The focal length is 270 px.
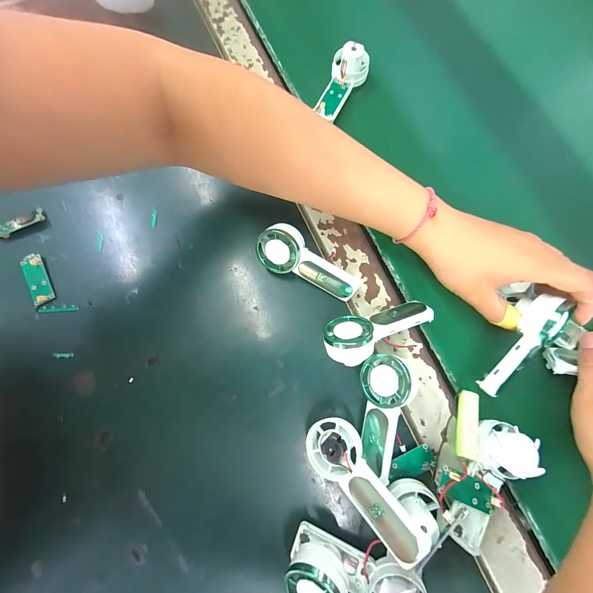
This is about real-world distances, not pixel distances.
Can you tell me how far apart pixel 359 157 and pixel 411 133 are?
350 mm

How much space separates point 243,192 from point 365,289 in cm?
15.1

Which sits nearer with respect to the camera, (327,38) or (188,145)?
(188,145)

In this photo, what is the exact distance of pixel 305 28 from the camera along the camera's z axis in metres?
0.480

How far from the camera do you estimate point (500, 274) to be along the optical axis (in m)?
0.199

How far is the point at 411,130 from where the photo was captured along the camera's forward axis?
0.452 meters

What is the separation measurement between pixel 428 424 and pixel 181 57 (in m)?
0.309

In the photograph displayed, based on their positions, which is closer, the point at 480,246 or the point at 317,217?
the point at 480,246

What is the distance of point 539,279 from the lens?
193mm

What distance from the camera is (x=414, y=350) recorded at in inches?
9.14

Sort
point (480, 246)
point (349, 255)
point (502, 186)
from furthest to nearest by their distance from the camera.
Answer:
point (502, 186) > point (349, 255) > point (480, 246)

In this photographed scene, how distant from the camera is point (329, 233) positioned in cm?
25.8

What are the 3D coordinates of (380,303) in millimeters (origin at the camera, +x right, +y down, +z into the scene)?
(75, 7, 241)

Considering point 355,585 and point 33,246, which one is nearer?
point 355,585

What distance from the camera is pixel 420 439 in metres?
0.216

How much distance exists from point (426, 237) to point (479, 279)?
5.1cm

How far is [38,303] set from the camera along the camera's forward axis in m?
0.248

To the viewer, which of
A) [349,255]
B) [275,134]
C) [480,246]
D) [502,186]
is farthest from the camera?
[502,186]

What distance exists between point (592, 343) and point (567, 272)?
0.230 ft

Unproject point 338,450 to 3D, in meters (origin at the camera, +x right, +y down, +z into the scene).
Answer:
(0.030, 0.110, 0.192)

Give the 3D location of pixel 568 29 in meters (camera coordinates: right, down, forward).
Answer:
(0.358, -0.351, 0.353)

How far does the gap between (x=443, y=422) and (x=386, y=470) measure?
66mm

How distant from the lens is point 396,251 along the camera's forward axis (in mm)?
259
